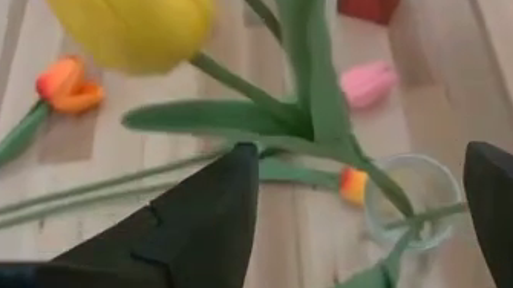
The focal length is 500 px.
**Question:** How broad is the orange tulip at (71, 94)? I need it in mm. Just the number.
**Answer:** 48

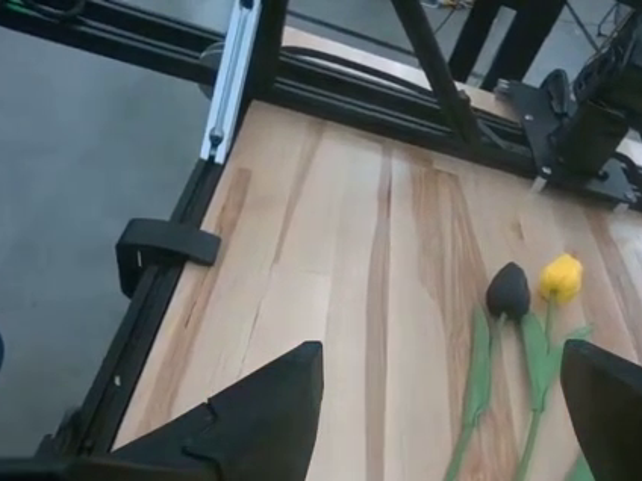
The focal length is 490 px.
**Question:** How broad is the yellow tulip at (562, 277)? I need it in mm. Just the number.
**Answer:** 43

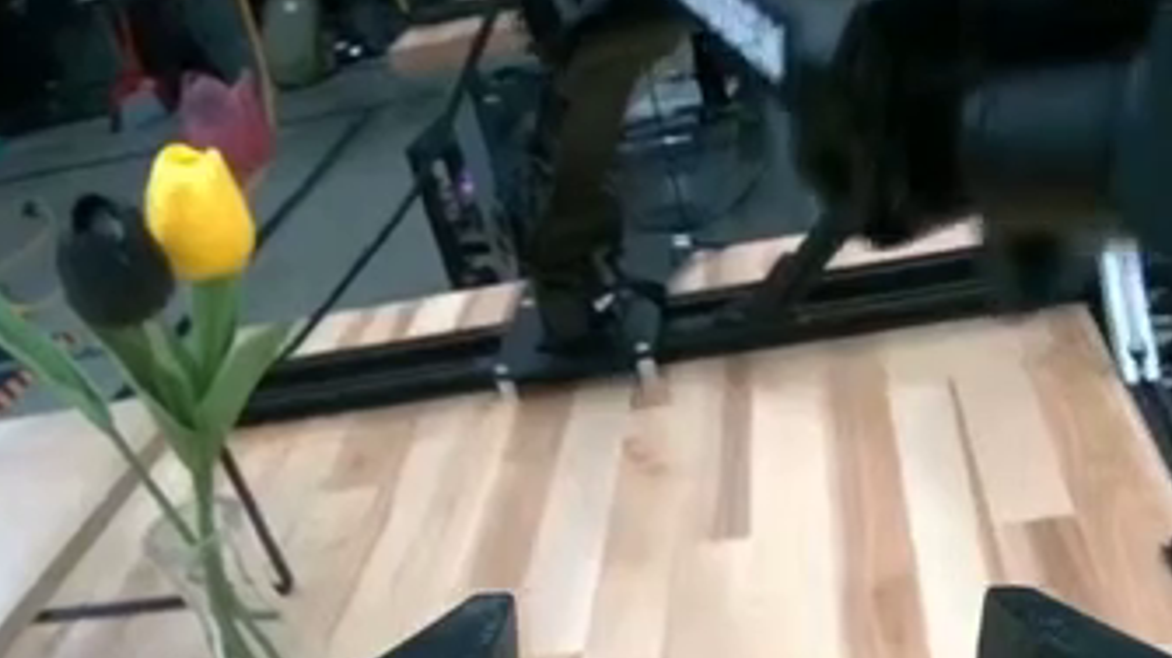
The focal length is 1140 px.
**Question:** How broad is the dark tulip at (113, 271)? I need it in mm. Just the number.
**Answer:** 32

